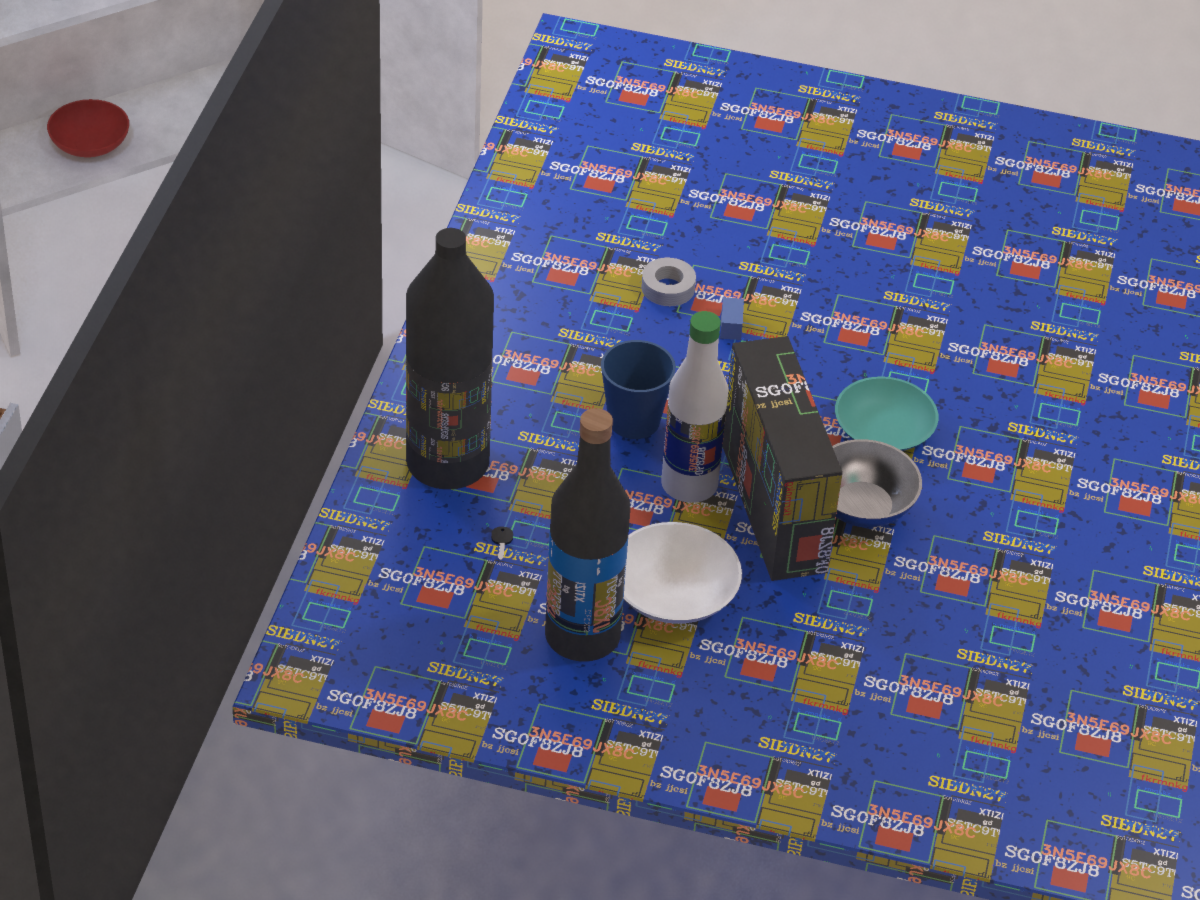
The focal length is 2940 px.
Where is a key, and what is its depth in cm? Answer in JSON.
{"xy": [502, 539], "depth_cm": 301.6}
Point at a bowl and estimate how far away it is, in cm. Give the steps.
Location: (887, 412)
Edges: (837, 400), (937, 423)
Size in the image = √((937 − 837)² + (423 − 400)²) = 103 px
True size ≈ 11.0 cm
Distance = focal length × true size / size in the image = 2940 × 11.0 / 103 = 314.0 cm
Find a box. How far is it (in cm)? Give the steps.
Location: (781, 458)
Edges: (739, 342), (823, 573)
Size in the image = √((823 − 739)² + (573 − 342)²) = 246 px
True size ≈ 25.1 cm
Distance = focal length × true size / size in the image = 2940 × 25.1 / 246 = 300.0 cm
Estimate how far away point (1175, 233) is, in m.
3.406
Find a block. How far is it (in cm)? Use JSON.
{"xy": [731, 318], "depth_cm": 323.5}
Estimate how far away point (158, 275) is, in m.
3.048
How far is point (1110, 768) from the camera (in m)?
2.847
